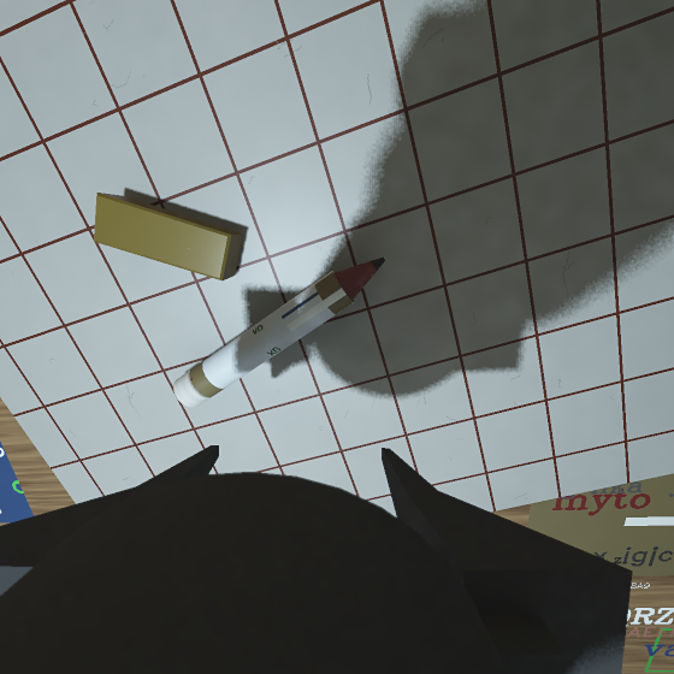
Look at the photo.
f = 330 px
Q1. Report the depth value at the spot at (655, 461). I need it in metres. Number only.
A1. 0.200

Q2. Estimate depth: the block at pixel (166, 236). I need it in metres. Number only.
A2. 0.148

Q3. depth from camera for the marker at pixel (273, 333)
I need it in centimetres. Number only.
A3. 16.3

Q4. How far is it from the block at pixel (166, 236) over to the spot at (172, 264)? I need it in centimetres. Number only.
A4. 1.2

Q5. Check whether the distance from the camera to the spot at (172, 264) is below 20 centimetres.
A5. Yes.

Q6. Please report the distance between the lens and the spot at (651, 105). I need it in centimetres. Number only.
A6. 14.4

